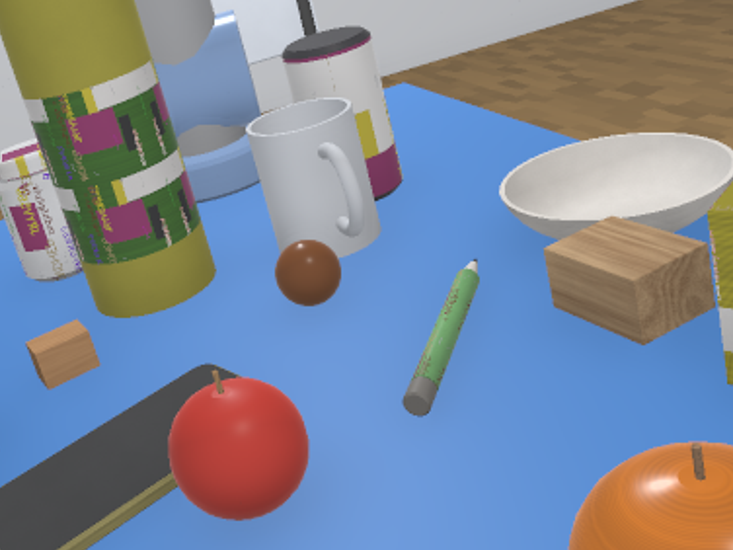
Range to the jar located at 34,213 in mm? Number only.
680
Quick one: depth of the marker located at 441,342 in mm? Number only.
489
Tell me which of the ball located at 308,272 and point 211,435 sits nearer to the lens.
point 211,435
